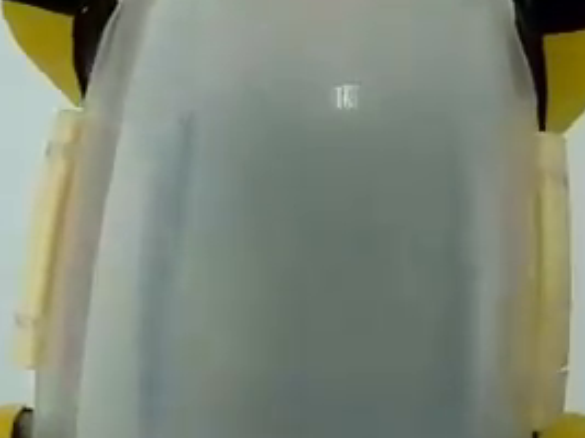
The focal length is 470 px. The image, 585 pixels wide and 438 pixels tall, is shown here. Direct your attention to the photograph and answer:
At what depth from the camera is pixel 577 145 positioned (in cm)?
15.9

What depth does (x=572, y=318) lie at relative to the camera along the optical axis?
0.473ft

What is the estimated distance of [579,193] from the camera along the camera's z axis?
154mm

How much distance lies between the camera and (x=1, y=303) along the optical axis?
0.571 feet

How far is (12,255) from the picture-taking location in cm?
17.8
